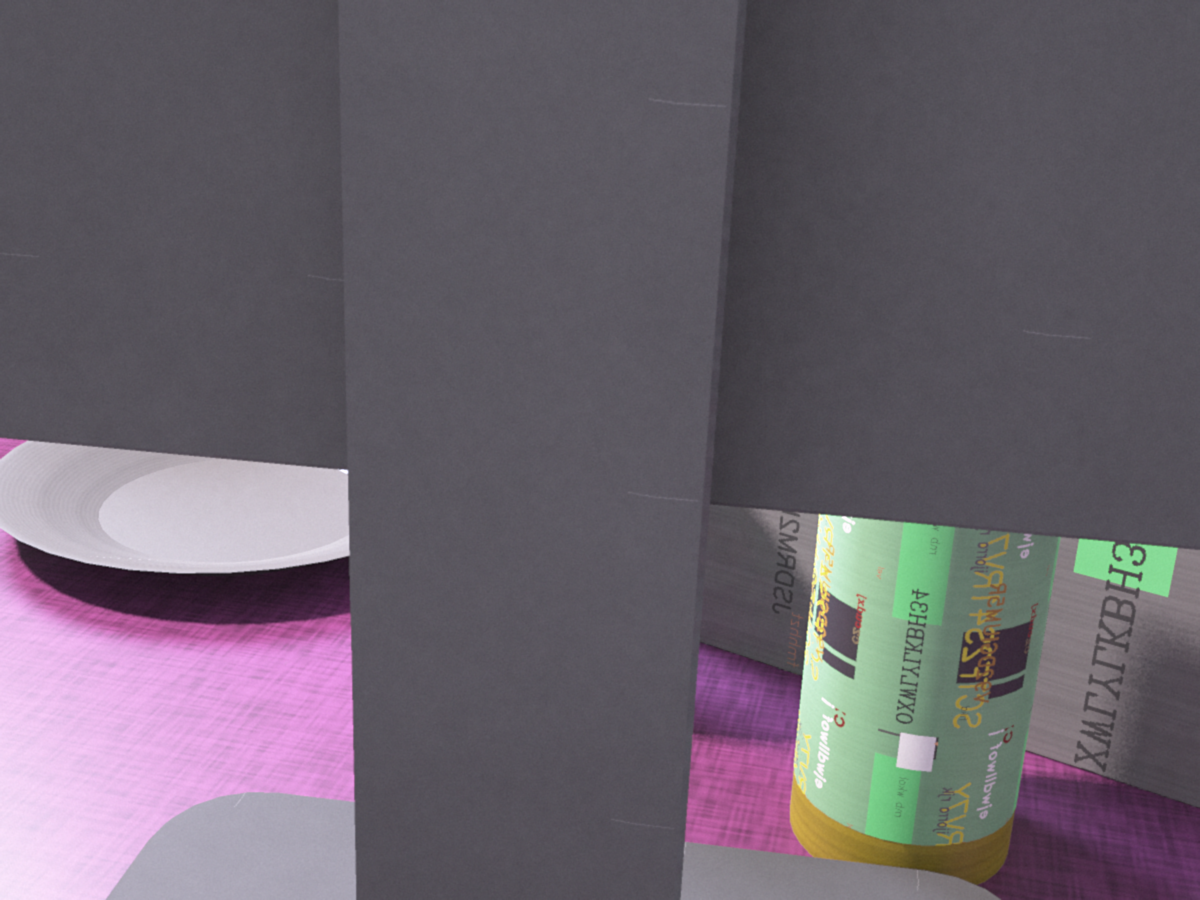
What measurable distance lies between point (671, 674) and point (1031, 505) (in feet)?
0.216

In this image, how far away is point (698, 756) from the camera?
1.421 ft

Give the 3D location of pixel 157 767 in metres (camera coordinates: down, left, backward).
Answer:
(0.090, 0.125, -0.416)

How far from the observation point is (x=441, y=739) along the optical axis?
0.243 metres

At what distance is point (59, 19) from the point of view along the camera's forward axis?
23.7 centimetres

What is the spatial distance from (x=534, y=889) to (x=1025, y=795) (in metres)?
0.218

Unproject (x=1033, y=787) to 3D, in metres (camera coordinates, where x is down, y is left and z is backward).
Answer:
(0.097, -0.125, -0.425)

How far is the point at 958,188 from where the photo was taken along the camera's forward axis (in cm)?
22.6

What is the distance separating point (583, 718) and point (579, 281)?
7.2 cm

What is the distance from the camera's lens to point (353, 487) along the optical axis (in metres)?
0.229

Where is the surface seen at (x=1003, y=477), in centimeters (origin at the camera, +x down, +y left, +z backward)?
(0.4, -6.6, -24.1)

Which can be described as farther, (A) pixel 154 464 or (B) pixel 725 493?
(A) pixel 154 464

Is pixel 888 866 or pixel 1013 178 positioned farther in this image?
pixel 888 866

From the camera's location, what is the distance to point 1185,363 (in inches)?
9.07

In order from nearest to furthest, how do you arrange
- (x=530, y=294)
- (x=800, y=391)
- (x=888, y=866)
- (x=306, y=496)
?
1. (x=530, y=294)
2. (x=800, y=391)
3. (x=888, y=866)
4. (x=306, y=496)

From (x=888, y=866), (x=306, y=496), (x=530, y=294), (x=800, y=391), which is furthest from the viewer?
(x=306, y=496)

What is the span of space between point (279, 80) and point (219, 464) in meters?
0.406

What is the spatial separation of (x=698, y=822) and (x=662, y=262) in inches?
9.13

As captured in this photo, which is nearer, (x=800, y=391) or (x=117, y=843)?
(x=800, y=391)

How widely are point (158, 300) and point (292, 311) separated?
2.4 centimetres

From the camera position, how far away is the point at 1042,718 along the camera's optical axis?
17.19 inches

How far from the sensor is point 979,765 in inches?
14.39

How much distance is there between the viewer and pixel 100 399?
0.852ft
